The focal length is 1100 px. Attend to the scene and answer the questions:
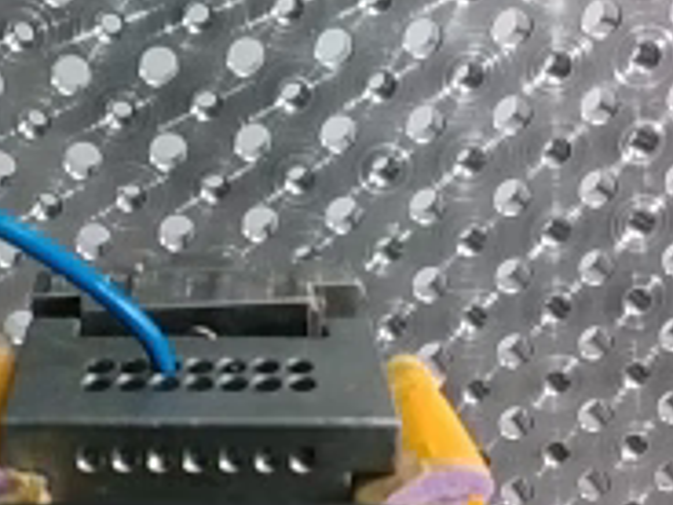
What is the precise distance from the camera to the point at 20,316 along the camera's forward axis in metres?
0.260

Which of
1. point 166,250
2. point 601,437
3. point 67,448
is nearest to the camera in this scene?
point 67,448

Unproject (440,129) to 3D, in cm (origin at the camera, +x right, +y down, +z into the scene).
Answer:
(2.4, -2.9, 26.1)

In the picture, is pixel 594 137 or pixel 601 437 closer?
pixel 594 137

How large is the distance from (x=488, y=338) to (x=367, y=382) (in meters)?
0.154

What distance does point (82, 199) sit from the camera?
25.2cm

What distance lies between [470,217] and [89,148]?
0.092 m

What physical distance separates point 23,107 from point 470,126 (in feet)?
0.339

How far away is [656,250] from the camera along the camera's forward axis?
0.919 ft

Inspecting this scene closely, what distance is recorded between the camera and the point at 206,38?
0.245m

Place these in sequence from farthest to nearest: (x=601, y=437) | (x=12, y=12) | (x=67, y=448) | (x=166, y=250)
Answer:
(x=601, y=437)
(x=166, y=250)
(x=12, y=12)
(x=67, y=448)

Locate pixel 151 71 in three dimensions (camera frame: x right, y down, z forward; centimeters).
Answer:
(-4.2, -4.1, 24.5)

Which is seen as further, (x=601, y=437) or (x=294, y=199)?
(x=601, y=437)

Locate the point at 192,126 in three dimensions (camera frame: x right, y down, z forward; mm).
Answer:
(-33, -29, 251)

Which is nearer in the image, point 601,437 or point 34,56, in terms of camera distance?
point 34,56

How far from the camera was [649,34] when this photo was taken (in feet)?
0.858

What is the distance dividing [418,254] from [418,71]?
0.044 meters

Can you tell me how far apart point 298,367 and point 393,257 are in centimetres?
14.3

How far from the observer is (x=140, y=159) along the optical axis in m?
0.252

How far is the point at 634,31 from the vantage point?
26.1cm

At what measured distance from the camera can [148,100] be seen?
9.74 inches

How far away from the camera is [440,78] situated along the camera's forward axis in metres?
0.257

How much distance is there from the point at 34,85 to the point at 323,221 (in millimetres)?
75
